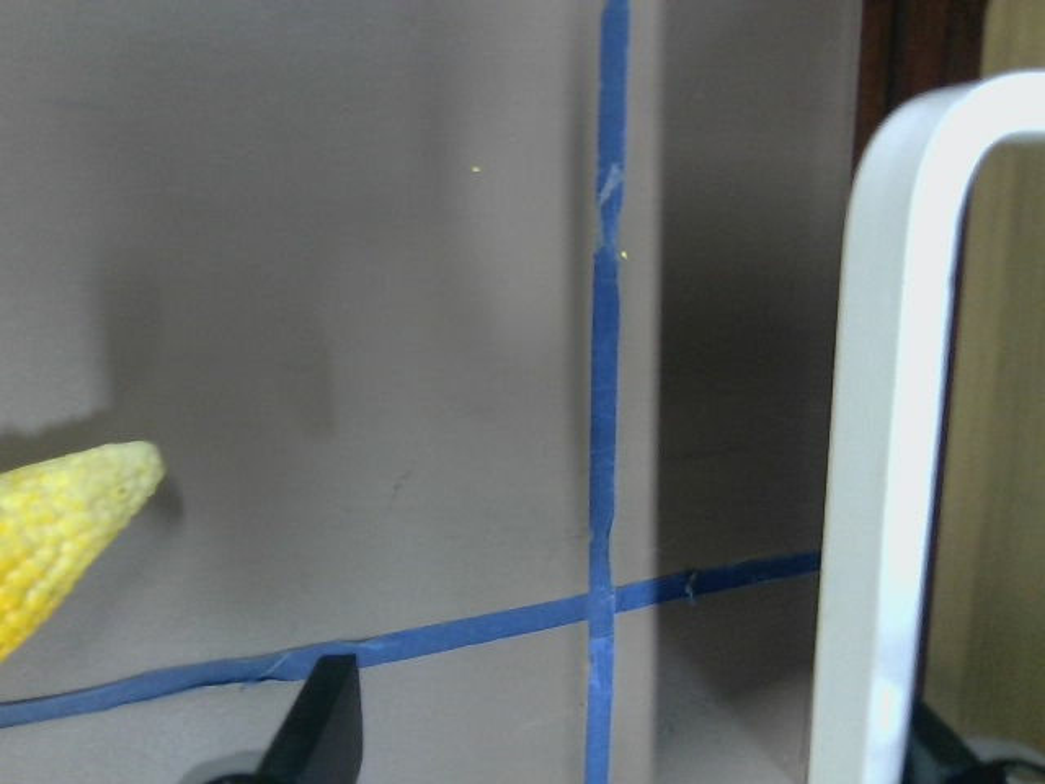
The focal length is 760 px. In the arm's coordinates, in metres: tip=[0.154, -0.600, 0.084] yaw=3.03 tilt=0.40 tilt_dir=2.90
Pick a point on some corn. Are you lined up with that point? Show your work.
Corn: pixel (67, 505)
Going straight down, the gripper lands at: (458, 533)
Offset right in the image ≈ -0.100 m
Offset up in the image ≈ 0.033 m
Image right, in the arm's axes = (cos(yaw), sin(yaw)) = (cos(3.03), sin(3.03)) = (-0.994, 0.111)
Image up, in the arm's axes = (-sin(yaw), cos(yaw)) = (-0.111, -0.994)
Move = offset right × image right + offset up × image up = -0.100 × (-0.994, 0.111) + 0.033 × (-0.111, -0.994) = (0.096, -0.044) m
New position = tip + move = (0.154, -0.600) + (0.096, -0.044) = (0.250, -0.644) m
Distance to move = √(0.096² + (-0.044)²) = 0.106 m
Lined up (within 0.02 m)? 0.106 ≥ 0.02, so no
